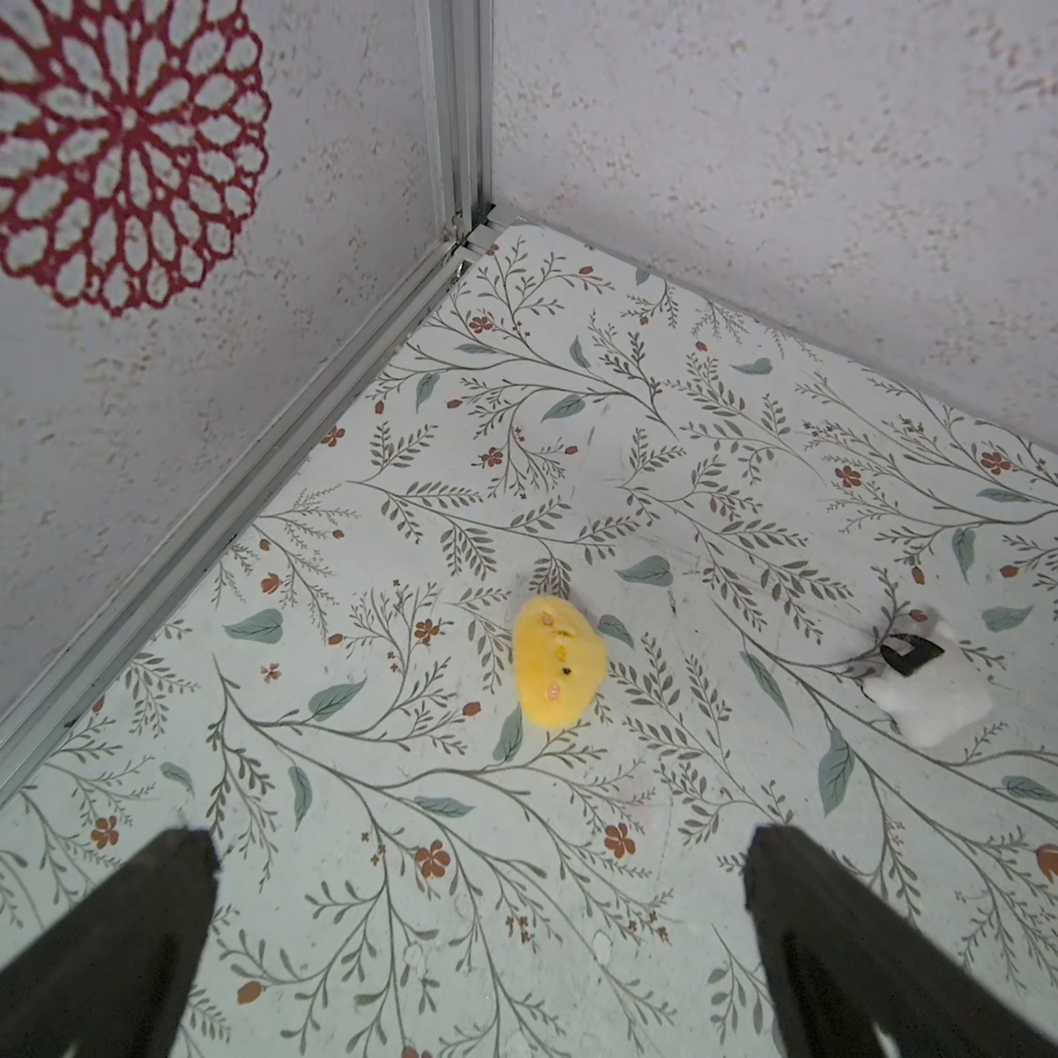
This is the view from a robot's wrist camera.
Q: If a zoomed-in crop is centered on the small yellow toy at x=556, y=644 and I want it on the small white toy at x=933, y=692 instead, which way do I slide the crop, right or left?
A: Right
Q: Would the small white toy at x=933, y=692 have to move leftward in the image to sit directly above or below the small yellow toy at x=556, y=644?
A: Yes
